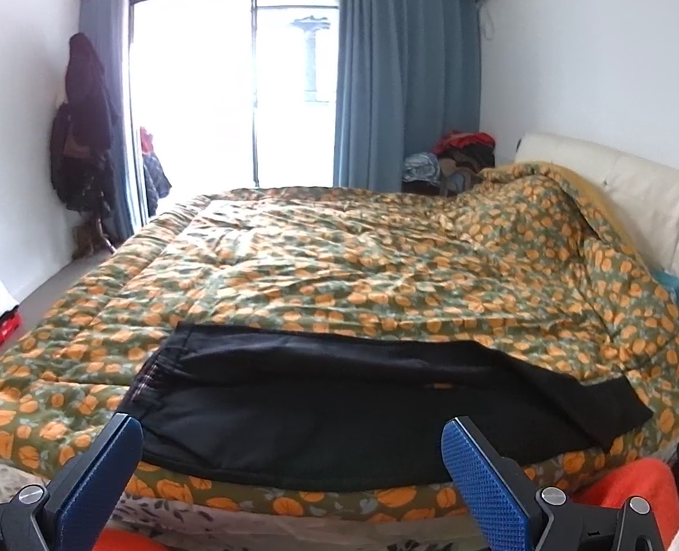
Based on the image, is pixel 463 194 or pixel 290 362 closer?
pixel 290 362

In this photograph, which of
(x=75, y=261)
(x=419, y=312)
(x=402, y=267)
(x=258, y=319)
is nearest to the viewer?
(x=258, y=319)

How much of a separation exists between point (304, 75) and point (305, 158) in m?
0.777

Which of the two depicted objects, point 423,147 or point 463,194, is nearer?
point 463,194

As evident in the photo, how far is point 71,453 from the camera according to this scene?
0.342 m

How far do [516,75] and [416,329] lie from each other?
225.8cm

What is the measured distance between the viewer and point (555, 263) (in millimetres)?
1145

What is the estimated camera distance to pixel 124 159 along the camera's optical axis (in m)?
2.471

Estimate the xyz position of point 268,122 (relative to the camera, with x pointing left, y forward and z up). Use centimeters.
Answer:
(59.4, 297.2, 139.0)

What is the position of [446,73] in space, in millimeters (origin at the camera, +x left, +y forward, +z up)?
(-922, 2518, 1658)

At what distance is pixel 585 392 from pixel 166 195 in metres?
3.657

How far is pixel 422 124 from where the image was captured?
268.3cm

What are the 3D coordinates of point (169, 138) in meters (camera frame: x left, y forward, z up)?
(1.618, 3.088, 1.403)

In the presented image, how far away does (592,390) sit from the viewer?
542 millimetres

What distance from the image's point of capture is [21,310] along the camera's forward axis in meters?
1.572

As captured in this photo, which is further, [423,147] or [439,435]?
[423,147]

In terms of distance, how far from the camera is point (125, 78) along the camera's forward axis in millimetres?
2267

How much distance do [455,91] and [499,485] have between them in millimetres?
3118

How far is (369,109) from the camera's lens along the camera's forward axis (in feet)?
8.085

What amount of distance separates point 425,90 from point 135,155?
2.502 m

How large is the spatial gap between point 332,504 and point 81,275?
8.259ft

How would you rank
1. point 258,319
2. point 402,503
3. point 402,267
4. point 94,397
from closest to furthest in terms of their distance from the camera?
1. point 402,503
2. point 94,397
3. point 258,319
4. point 402,267

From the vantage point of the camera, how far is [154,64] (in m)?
2.630
